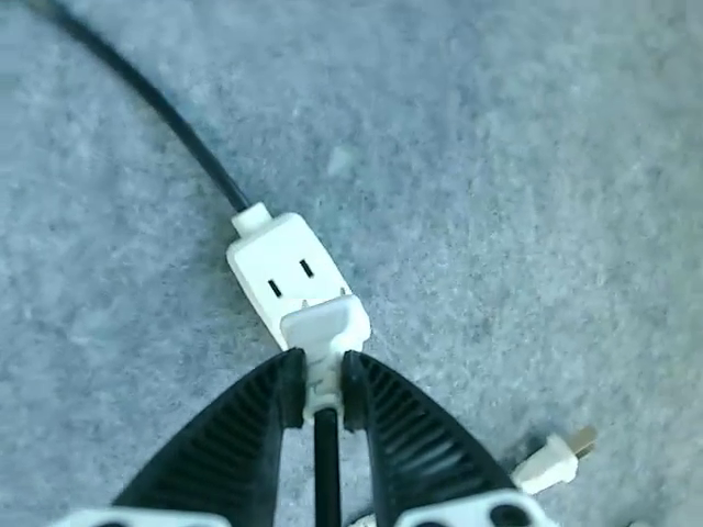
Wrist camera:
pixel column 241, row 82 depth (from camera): 166 mm
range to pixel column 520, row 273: 202 mm
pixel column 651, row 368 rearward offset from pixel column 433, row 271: 36 mm
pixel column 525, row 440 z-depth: 211 mm
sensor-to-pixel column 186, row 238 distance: 166 mm
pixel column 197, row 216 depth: 166 mm
